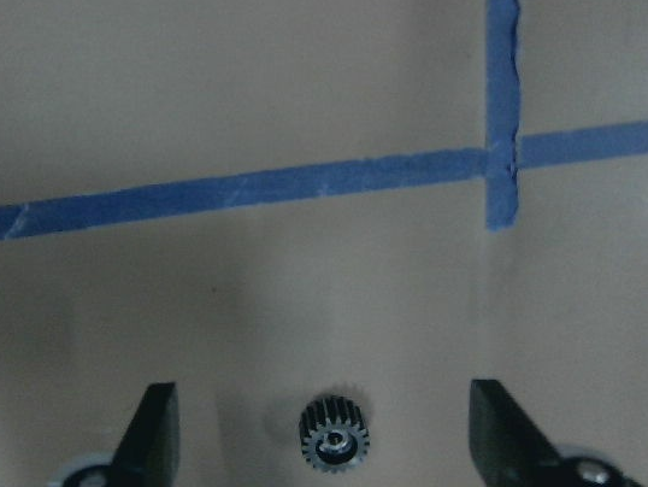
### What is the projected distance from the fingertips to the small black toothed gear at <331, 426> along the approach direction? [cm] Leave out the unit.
1.2

